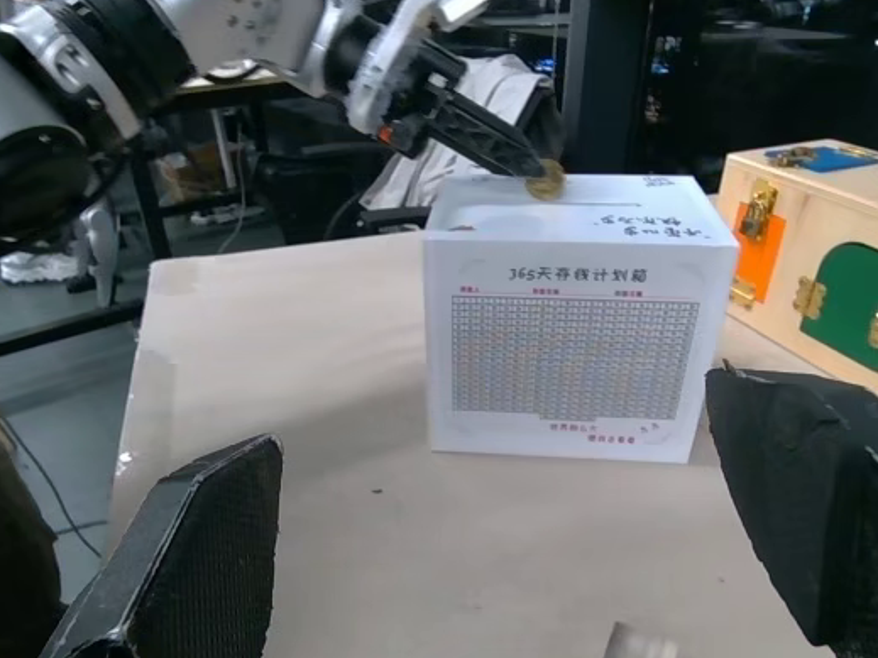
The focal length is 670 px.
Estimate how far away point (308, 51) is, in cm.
39.6
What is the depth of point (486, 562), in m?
0.357
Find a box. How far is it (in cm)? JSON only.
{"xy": [576, 307], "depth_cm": 36.0}
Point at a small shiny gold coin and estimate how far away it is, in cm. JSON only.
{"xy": [545, 188], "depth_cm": 41.0}
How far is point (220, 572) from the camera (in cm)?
7.7
